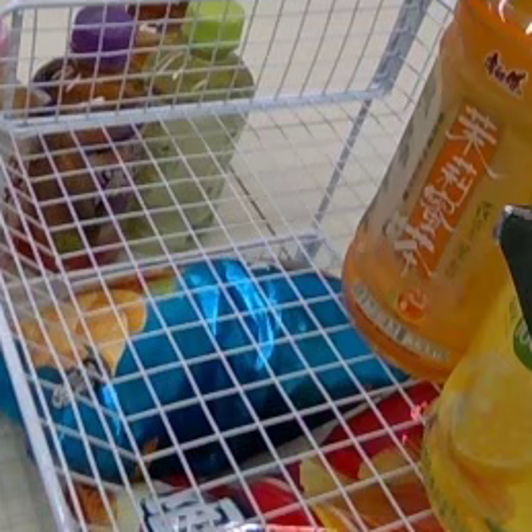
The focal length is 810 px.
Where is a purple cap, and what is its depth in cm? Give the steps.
Position in the image: (111, 50)
Opposite edges: (73, 31), (132, 40)
Apparent size = sqrt((132 - 73)**2 + (40 - 31)**2) = 60 px
True size ~ 2.9 cm
Distance = focal length * true size / apparent size = 810 * 2.9 / 60 = 39.1 cm
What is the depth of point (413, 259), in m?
0.242
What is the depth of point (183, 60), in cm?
40.2
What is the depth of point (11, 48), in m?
0.305
